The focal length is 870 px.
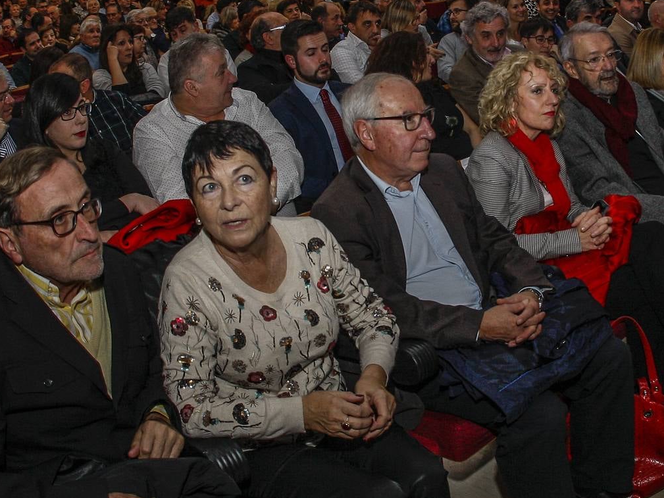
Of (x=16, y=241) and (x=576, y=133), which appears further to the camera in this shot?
(x=576, y=133)

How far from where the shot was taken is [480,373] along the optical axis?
215 cm

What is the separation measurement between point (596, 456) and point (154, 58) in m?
5.67

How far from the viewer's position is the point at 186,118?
10.6 ft

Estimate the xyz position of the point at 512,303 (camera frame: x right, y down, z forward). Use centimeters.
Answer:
(47, 14, 225)

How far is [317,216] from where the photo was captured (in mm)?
2344

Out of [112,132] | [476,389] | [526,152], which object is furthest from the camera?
[112,132]

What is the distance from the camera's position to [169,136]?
3161 mm

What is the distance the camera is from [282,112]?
12.3 feet

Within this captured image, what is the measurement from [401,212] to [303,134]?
1.35 metres

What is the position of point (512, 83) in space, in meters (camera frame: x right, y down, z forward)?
(0.58, -0.53, 2.80)

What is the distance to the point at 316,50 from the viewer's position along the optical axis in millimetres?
3966

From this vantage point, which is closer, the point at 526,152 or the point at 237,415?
the point at 237,415

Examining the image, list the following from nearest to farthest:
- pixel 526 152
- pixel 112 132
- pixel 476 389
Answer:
pixel 476 389 < pixel 526 152 < pixel 112 132

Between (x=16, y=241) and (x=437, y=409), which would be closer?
(x=16, y=241)

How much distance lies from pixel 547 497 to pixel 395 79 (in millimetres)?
1206

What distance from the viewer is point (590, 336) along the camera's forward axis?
227 centimetres

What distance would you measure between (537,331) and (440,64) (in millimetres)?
4239

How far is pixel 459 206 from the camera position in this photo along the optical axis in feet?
8.14

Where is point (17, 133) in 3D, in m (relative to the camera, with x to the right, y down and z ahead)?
(-1.32, -0.49, 3.63)

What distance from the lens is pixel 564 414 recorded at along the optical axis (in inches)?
84.8

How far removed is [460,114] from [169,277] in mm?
2696

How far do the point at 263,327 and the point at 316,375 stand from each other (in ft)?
0.66
